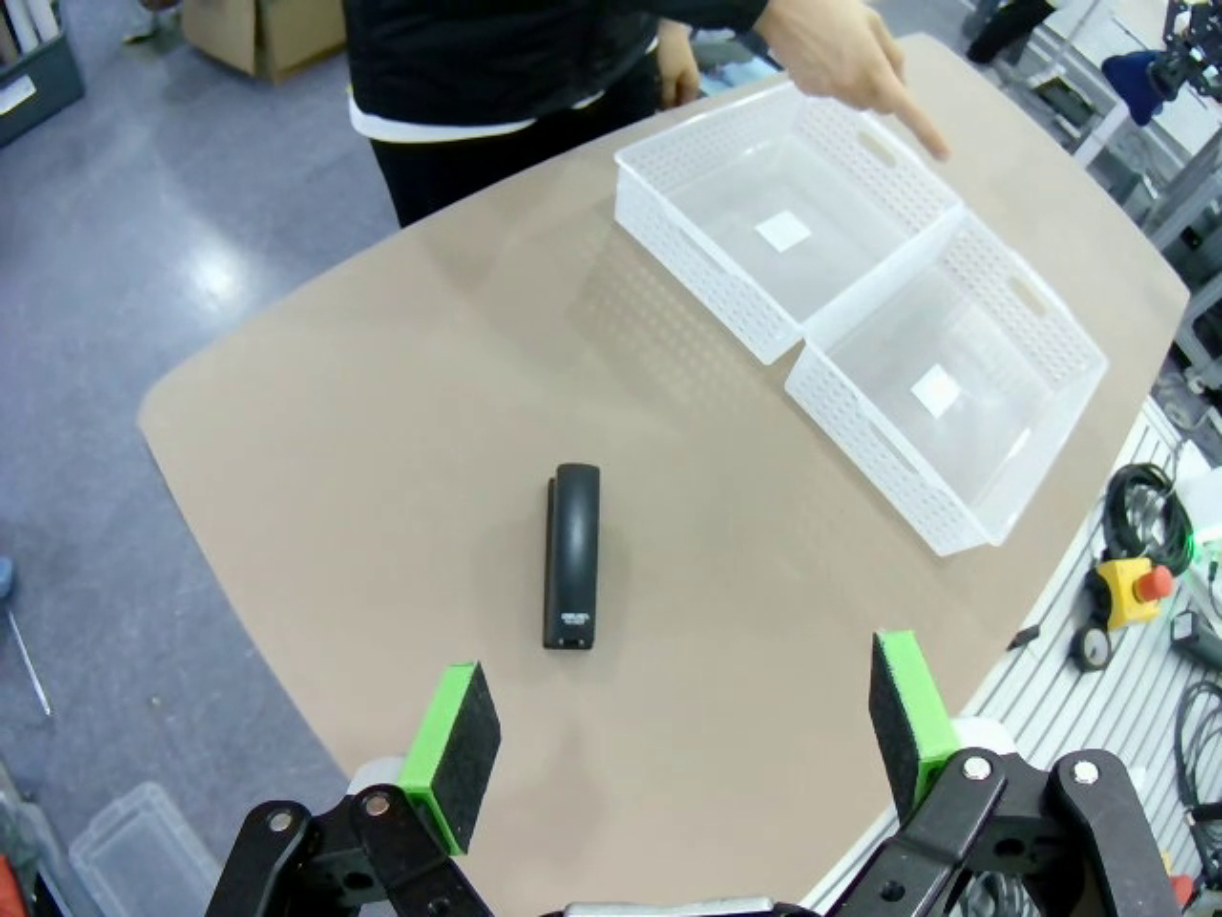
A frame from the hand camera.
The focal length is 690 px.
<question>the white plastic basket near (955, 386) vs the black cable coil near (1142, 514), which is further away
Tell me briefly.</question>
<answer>Probably the black cable coil.</answer>
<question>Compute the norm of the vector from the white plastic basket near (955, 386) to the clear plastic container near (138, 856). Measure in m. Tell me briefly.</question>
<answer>approx 1.572 m</answer>
